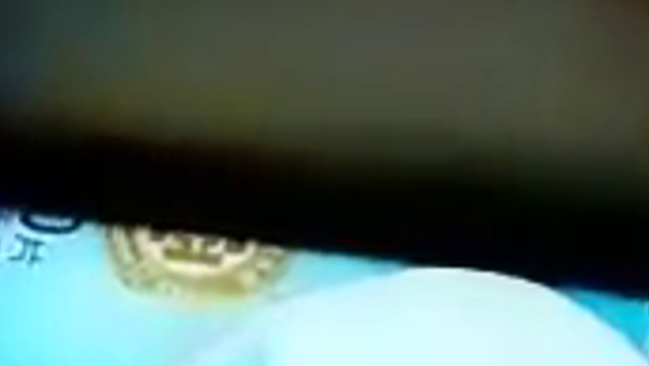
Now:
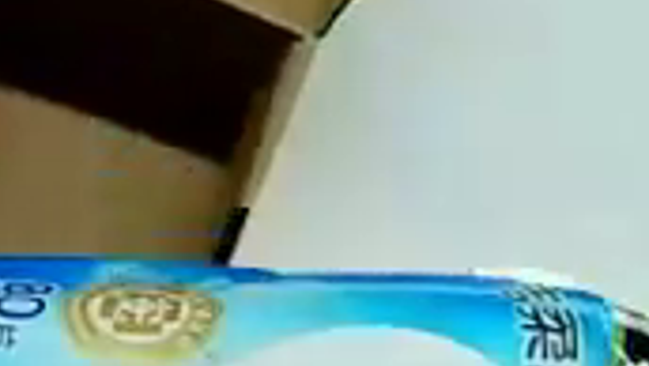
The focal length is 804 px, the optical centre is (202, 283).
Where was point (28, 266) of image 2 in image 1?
moved
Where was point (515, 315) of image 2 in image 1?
moved
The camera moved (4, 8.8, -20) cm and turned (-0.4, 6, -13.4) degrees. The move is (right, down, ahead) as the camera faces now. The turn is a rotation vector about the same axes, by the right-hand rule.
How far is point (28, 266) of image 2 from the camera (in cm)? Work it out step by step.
Match in image 1: it moved, so can't triangulate
Depth by eye ≈ 9.0 cm
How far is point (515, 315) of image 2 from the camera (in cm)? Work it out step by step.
Match in image 1: it moved, so can't triangulate
Depth by eye ≈ 8.2 cm
